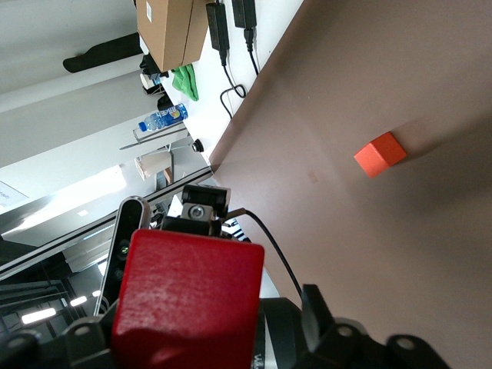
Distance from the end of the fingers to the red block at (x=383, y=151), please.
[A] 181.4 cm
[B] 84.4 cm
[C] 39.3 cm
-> C
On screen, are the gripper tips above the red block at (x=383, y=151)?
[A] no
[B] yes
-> A
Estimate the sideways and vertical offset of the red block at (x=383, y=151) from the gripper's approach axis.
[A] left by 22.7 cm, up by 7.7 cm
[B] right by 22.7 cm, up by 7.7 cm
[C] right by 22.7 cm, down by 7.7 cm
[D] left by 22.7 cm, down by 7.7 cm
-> B
